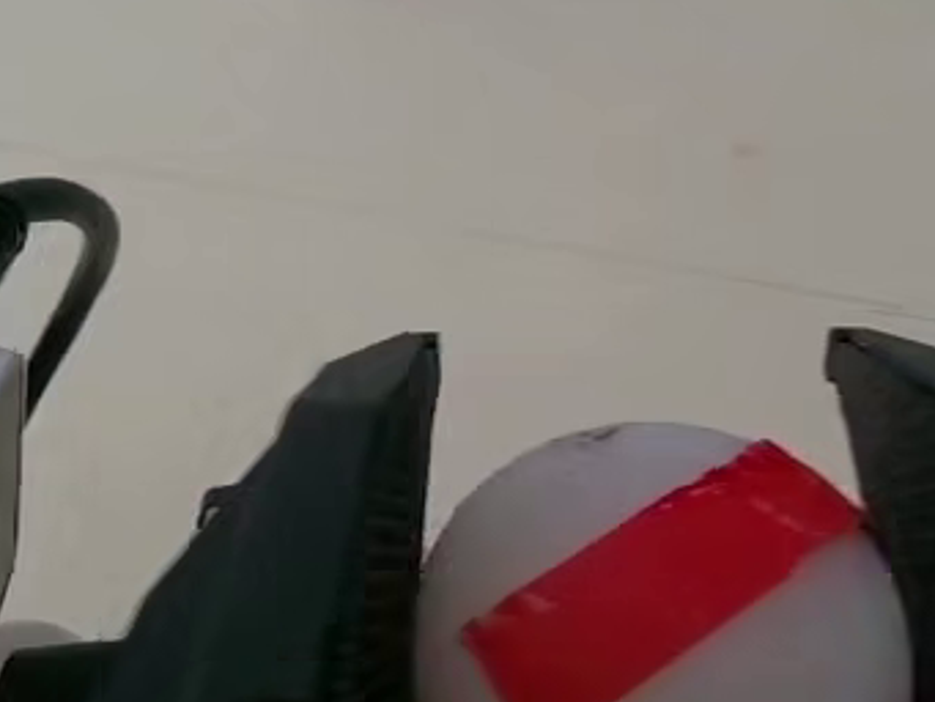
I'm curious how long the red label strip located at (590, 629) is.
3.0 cm.
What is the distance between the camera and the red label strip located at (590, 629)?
7.6 cm.
